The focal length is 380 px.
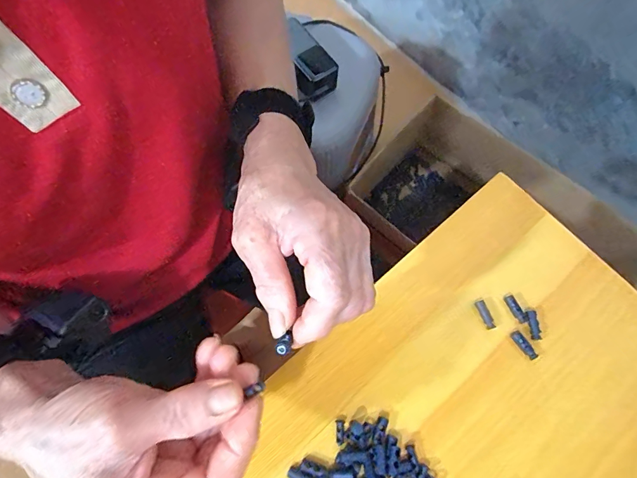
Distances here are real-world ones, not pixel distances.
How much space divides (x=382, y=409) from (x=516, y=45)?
32.22 inches

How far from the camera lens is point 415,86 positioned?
103.6 cm

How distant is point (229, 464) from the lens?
17.5cm

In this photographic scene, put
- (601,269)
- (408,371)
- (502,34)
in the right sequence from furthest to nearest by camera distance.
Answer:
1. (502,34)
2. (601,269)
3. (408,371)

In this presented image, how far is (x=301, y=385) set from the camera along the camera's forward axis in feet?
0.954

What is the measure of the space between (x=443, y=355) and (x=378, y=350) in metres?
0.053

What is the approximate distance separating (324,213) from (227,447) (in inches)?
4.84

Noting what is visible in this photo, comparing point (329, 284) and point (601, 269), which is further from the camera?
point (601, 269)

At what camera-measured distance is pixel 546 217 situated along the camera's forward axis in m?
0.351

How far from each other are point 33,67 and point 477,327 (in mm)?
333

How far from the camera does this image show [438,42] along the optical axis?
0.901 metres

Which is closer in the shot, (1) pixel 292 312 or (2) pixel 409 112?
(1) pixel 292 312

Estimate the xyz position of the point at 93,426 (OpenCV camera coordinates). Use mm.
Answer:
(-102, 85, 166)

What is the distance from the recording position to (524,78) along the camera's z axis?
0.831 metres

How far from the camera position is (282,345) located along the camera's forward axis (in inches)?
7.94

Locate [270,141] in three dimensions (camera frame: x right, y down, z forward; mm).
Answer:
(-31, -62, 239)

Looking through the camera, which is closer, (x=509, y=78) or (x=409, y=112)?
(x=509, y=78)

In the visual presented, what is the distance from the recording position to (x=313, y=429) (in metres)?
0.279

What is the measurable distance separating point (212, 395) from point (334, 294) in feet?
0.254

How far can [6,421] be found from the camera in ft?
0.605

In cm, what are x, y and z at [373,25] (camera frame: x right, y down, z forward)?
(14.8, -57.7, 102.8)

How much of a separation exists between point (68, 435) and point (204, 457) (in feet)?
0.223

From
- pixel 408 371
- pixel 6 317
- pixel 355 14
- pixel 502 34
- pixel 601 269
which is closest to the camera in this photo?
pixel 6 317
